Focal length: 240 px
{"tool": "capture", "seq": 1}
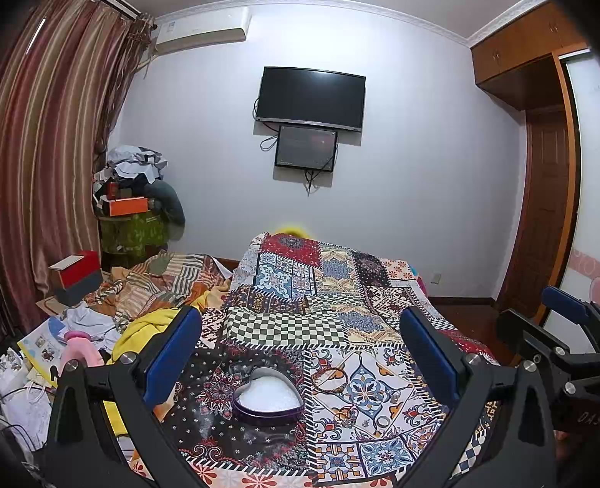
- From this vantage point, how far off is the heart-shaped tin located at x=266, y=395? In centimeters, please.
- It's about 29.9 cm away.
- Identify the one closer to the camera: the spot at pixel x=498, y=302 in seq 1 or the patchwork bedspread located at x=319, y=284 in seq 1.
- The patchwork bedspread located at x=319, y=284 in seq 1 sits closer.
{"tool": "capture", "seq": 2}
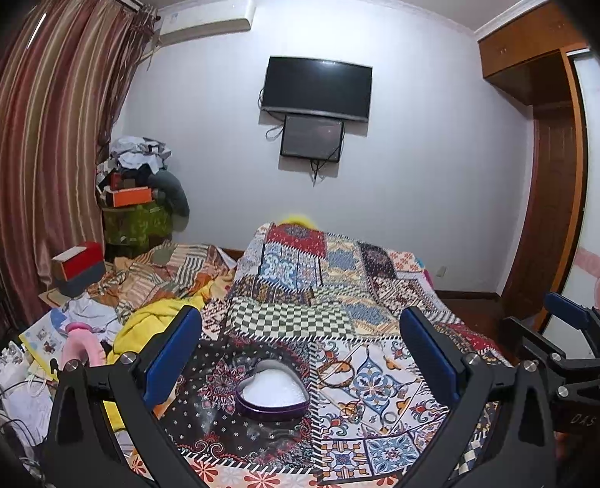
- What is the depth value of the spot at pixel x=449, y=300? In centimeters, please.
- It's about 183.1 cm away.
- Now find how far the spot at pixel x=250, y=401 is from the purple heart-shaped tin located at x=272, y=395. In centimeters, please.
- It's about 3.4 cm.
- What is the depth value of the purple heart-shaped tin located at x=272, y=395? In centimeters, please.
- Depth: 28.2 cm.
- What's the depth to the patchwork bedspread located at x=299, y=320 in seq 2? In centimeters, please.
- About 46.8 cm from the camera.
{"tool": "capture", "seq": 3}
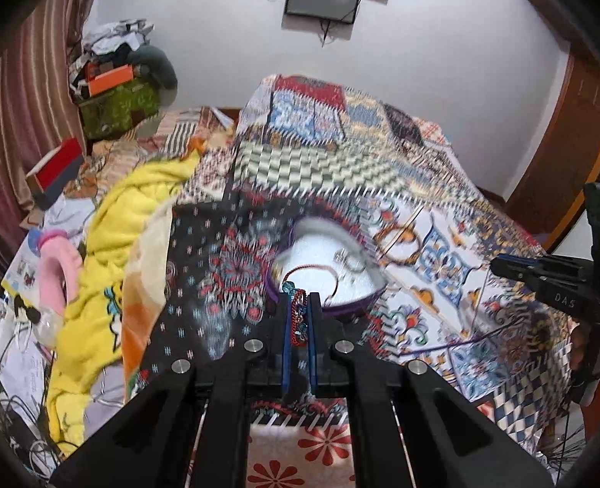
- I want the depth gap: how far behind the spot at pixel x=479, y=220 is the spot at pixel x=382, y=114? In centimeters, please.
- 37.4 cm.
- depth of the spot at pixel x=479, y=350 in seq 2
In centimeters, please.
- I'd estimate 35.5 cm.
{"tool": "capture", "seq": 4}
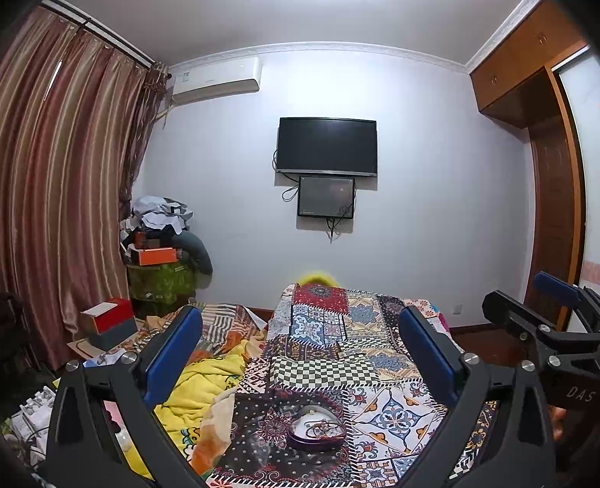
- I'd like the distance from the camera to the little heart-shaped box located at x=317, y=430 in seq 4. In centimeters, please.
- Approximately 32.3 cm.
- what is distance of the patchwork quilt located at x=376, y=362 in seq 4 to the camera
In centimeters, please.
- Estimated at 55.6 cm.
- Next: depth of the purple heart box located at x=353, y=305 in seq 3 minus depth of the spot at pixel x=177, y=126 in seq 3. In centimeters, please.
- Just about -62.9 cm.
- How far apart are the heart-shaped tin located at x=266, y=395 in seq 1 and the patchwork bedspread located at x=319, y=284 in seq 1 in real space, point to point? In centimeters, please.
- Somewhere around 56.1 cm.
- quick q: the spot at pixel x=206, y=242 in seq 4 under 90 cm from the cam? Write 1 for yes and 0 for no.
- 0
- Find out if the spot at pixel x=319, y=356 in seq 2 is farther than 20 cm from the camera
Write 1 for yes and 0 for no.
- 1
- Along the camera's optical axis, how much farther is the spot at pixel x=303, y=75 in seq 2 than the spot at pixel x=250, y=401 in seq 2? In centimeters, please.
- 107.6 cm more distance.
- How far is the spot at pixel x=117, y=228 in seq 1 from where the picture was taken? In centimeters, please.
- I'd say 128.1 cm.
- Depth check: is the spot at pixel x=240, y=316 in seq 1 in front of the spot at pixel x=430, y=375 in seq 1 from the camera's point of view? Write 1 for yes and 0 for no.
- 0
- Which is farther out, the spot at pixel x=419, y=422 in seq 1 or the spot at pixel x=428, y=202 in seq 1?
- The spot at pixel x=428, y=202 in seq 1 is further.
